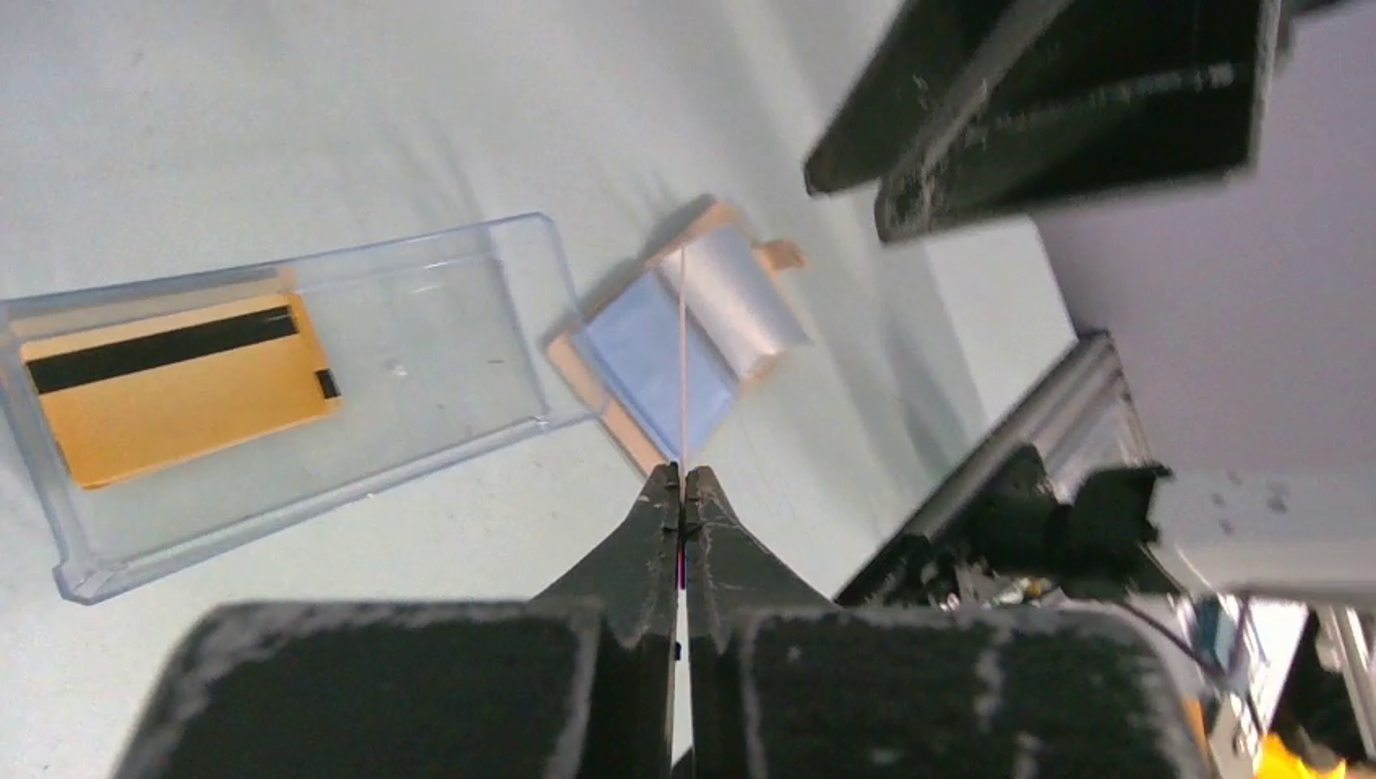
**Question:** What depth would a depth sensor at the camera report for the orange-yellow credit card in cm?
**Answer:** ~26.6 centimeters

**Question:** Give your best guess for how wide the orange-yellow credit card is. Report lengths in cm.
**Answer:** ~5.7 centimeters

